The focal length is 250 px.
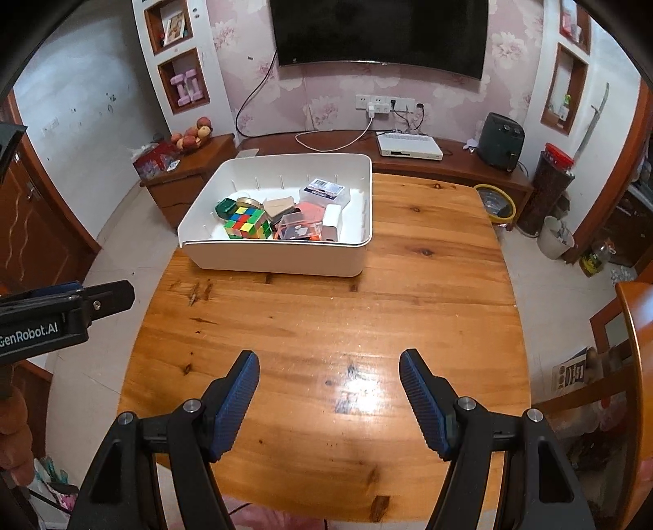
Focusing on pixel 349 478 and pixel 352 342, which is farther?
pixel 352 342

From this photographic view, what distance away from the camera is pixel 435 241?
0.406 metres

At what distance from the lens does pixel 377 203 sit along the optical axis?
1.521 ft

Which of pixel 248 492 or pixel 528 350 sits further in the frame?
pixel 528 350

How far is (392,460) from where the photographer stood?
0.238m

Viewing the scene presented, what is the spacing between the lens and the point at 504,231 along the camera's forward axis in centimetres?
124.4

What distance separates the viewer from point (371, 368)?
0.302 m

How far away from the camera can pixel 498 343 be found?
302 millimetres

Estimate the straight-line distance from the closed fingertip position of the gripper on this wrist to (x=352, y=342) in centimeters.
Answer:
19.8

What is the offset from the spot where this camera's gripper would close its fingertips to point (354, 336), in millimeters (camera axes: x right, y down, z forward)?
(30, 27, 197)

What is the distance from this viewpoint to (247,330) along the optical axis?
1.110 feet

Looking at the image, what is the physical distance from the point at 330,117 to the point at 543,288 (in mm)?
1526

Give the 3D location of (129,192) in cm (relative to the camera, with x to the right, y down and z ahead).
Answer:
(-194.2, -92.2, 171.5)

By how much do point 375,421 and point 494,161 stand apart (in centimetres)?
137.2

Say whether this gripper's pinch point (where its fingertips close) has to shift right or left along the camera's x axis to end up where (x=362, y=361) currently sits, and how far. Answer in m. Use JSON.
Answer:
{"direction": "right", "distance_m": 0.039}

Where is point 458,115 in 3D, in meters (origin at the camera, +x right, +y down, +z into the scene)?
(0.718, -0.976, 1.034)

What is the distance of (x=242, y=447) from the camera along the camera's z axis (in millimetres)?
252

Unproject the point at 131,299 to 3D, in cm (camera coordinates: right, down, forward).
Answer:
(-11.9, 0.6, 11.6)

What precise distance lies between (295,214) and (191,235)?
0.184 metres

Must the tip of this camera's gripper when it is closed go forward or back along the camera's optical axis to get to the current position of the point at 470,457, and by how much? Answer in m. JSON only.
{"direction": "back", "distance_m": 0.080}

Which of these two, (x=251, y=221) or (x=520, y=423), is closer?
(x=520, y=423)

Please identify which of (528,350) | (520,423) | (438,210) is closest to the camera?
(520,423)

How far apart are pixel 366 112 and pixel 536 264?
130.3 centimetres

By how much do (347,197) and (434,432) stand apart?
0.441m

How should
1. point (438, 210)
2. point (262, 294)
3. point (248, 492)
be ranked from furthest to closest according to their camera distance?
point (438, 210) > point (262, 294) > point (248, 492)

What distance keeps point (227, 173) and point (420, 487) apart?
625mm

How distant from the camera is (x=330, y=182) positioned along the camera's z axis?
449mm
